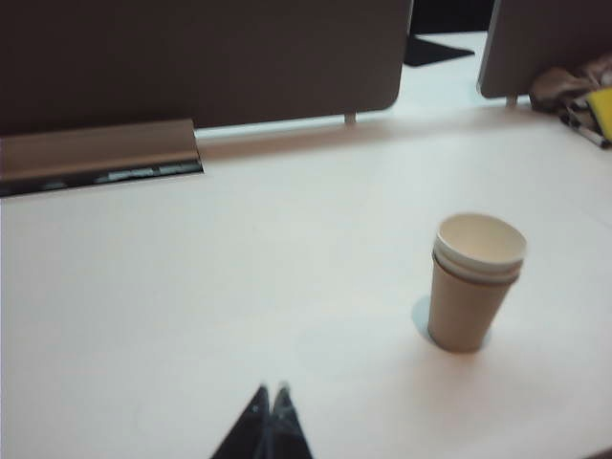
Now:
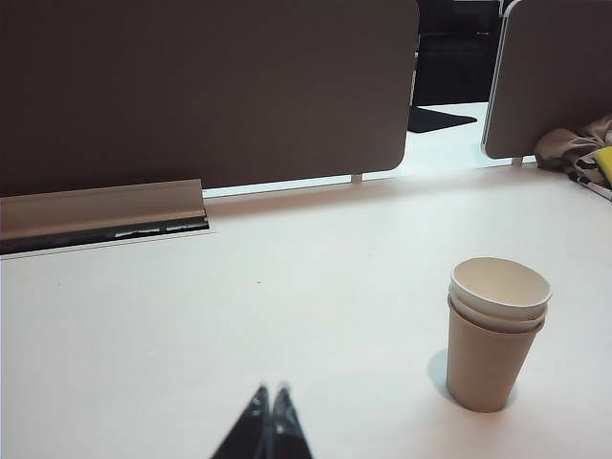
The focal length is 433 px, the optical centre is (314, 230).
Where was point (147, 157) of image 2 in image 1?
[136, 96]
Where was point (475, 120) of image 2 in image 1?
[473, 53]
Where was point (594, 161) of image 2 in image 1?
[587, 104]
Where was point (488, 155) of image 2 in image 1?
[482, 94]
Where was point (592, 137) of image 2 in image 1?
[587, 77]
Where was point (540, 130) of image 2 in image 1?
[538, 69]
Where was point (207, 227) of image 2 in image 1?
[201, 170]
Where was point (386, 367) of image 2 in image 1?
[373, 311]
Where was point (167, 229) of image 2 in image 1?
[161, 173]
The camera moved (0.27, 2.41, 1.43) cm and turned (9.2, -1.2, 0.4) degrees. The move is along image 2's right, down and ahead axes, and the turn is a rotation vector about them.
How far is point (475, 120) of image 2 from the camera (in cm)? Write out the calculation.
In image 1: (473, 53)
Lens distortion: small
Corrected for the turn = (473, 53) rotated by (-9.2, 1.2, -0.4) degrees = (474, 128)
Shift in y = 128 - 120 = 8 px, too small to triangulate
Depth by eye ~ 140.5 cm
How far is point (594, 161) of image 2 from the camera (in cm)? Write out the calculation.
In image 1: (587, 104)
Lens distortion: small
Corrected for the turn = (587, 104) rotated by (-9.2, 1.2, -0.4) degrees = (590, 174)
Shift in y = 174 - 161 = 13 px
Pixels from centre = 174 - 230 = -56 px
Depth = (focal length * move down - pixels from centre * move ahead) / shift = (433 * 2.41 - (-56) * 1.43) / 13 = (1043.53 - (-80.08)) / 13 = 1123.61 / 13 = 86.4 cm
